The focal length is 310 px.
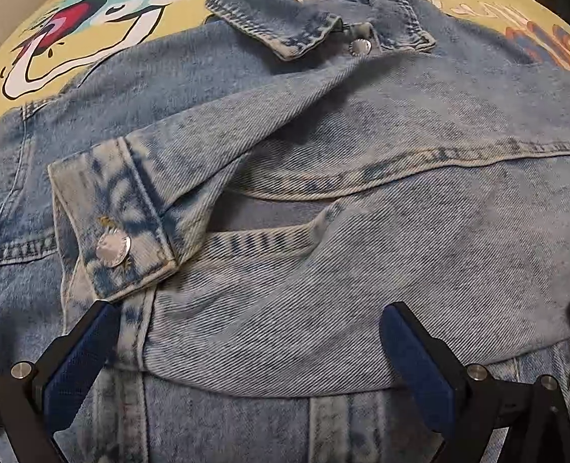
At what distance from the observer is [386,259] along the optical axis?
0.112 metres

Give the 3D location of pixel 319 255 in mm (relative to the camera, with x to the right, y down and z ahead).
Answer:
(13, 9, 114)

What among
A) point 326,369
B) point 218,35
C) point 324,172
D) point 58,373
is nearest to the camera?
point 58,373

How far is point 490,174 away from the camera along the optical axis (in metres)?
0.124

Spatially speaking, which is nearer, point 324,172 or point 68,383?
point 68,383

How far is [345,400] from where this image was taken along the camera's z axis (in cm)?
9.4

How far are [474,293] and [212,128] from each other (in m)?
0.123

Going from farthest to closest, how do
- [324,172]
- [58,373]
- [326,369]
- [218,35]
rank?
[218,35], [324,172], [326,369], [58,373]

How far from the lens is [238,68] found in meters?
0.162

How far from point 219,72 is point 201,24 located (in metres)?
0.115

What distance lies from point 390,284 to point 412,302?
0.011m

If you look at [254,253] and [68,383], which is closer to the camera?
[68,383]

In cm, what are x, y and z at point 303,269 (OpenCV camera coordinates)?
(0.7, 1.4, 11.2)

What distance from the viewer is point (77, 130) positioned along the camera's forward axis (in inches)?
5.90

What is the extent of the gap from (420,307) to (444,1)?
0.360 m

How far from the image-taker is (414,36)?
0.598 feet

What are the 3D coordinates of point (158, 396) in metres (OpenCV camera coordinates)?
(-0.043, 0.060, 0.093)

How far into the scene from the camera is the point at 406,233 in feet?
0.379

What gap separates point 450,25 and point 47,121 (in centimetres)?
32.7

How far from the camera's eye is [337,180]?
0.126m

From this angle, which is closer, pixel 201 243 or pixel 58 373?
pixel 58 373

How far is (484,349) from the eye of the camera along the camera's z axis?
0.308ft

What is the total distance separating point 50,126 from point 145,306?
5.99 inches
